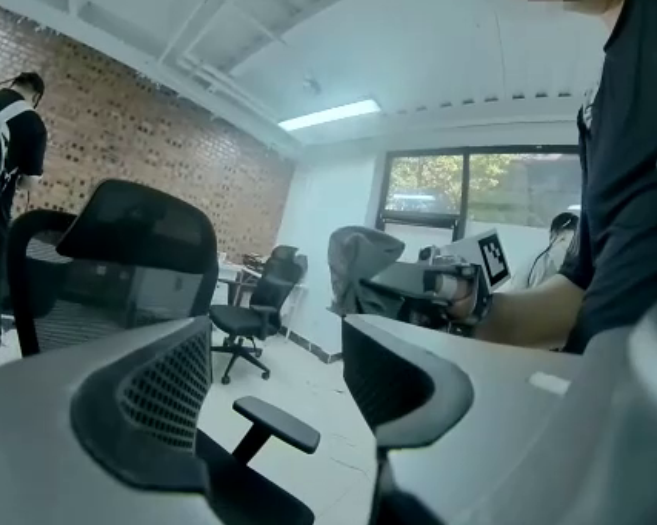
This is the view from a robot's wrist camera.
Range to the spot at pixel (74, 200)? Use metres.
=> 1.281 m or so.
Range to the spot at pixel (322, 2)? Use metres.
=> 1.020 m or so.
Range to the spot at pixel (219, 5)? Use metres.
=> 0.997 m or so.
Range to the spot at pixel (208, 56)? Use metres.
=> 1.607 m or so.
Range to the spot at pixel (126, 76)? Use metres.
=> 1.257 m or so.
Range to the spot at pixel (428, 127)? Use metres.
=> 2.227 m or so.
